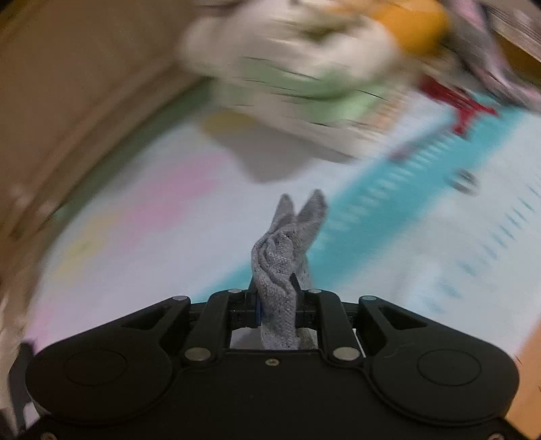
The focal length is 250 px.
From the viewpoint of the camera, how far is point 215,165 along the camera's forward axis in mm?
510

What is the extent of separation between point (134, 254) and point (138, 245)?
21mm

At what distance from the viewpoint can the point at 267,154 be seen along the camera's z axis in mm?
447

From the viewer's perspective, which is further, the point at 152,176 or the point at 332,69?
the point at 152,176

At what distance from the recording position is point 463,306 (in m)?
0.182

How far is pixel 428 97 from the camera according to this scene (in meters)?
0.355

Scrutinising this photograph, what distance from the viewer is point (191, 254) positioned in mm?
376

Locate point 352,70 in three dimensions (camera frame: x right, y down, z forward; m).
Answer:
(0.098, -0.200, 0.262)

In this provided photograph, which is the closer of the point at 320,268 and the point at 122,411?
the point at 122,411

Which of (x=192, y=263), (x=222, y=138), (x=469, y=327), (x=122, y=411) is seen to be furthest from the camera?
(x=222, y=138)

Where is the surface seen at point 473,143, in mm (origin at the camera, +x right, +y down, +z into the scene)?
(290, -127, 269)

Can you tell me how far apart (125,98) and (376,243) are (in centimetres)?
122.7

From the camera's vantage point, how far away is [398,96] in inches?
13.39

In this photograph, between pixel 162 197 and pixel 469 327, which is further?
pixel 162 197

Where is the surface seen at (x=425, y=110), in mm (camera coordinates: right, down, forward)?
(258, -204, 341)

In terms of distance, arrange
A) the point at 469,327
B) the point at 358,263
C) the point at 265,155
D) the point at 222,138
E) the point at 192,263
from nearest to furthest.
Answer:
the point at 469,327, the point at 358,263, the point at 192,263, the point at 265,155, the point at 222,138

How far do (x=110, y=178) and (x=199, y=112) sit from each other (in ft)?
1.544

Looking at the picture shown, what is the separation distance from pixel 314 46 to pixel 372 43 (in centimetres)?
8.8

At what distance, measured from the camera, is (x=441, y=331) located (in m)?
0.061

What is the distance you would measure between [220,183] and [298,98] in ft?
0.691

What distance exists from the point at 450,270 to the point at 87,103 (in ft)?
4.557

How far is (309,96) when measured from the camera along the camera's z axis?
1.028ft

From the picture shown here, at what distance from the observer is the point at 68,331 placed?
424 mm
